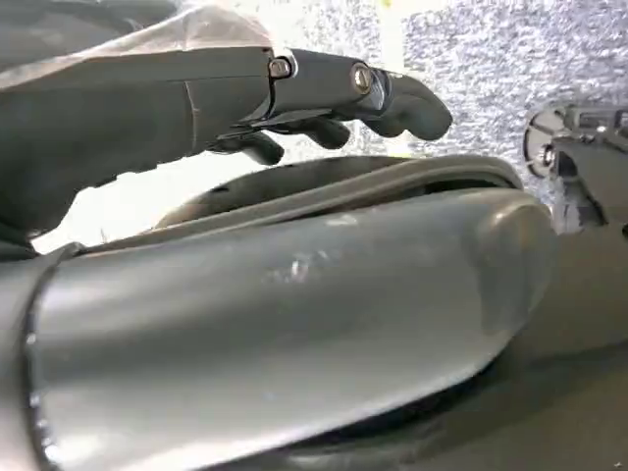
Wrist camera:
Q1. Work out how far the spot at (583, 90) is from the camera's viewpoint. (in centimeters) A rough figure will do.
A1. 58 cm.

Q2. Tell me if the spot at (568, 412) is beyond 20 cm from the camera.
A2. No.

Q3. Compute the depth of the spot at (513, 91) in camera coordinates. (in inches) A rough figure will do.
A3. 26 in.

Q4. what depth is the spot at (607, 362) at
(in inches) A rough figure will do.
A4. 5 in.

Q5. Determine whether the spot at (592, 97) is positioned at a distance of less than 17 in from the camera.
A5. No.

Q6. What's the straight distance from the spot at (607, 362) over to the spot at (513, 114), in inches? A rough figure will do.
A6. 25 in.

